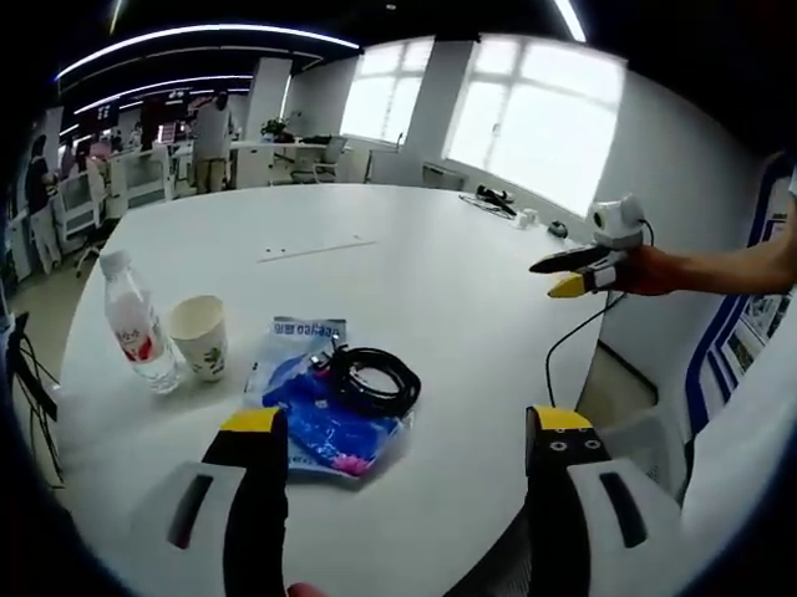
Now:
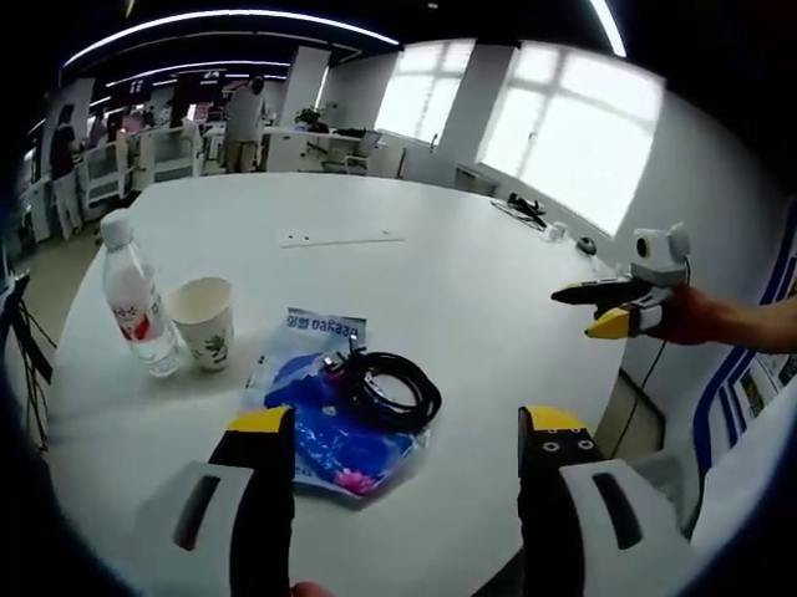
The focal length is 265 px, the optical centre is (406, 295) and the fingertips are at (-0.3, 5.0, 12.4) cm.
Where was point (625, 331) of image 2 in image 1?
[582, 290]
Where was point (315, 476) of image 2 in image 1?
[314, 463]
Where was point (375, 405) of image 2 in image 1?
[361, 394]
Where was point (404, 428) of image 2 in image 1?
[389, 412]
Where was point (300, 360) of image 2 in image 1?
[291, 362]
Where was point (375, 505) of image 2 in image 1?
[372, 484]
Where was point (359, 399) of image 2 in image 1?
[346, 391]
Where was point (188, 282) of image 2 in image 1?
[182, 302]
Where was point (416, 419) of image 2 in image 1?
[400, 404]
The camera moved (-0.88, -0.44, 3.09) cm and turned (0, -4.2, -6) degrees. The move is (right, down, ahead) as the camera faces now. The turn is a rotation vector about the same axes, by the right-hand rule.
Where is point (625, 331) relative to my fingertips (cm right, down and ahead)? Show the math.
Match in image 1: (582, 290)
Lens distortion: too large to triangulate
Estimated depth ~ 17.5 cm
Right of the camera ~ 19.7 cm
Down from the camera ~ 3.2 cm
From the fingertips = (right, down, depth) - fingertips = (19.7, 3.2, 17.5) - (-0.3, 5.0, 12.4) = (20.0, -1.8, 5.1) cm
Would the fingertips close on that exact spot? no
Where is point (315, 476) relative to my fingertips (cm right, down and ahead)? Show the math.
Match in image 1: (314, 463)
Lens distortion: too large to triangulate
Estimated depth ~ 16.7 cm
Right of the camera ~ -7.3 cm
Down from the camera ~ 14.6 cm
From the fingertips = (right, down, depth) - fingertips = (-7.3, 14.6, 16.7) - (-0.3, 5.0, 12.4) = (-7.0, 9.6, 4.3) cm
Would the fingertips close on that exact spot? no
